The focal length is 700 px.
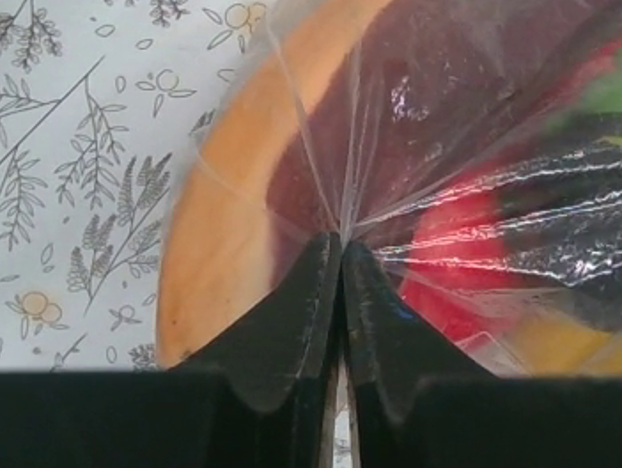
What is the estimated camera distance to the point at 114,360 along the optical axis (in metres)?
0.302

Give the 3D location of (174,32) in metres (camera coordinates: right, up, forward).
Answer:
(-0.052, 0.077, 0.263)

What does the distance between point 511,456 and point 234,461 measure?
0.055 feet

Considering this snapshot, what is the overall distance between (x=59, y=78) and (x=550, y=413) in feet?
0.872

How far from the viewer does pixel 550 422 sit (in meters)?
0.032

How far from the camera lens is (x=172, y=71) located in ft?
0.878

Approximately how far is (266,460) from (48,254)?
25.8 centimetres

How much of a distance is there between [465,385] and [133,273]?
270 mm

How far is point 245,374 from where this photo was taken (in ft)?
0.258

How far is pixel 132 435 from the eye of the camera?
0.107ft

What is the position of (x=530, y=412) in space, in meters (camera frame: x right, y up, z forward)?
(0.010, -0.008, 0.032)

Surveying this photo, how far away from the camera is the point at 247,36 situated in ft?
0.871

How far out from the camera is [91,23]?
0.260 meters

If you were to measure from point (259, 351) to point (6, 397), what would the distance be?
0.175 ft

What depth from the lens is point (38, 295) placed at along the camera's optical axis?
29.1 centimetres

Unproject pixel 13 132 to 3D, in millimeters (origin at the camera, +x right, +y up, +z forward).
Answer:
(-115, 40, 271)

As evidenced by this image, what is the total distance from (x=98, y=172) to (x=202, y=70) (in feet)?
0.191

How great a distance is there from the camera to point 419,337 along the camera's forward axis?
0.297 ft
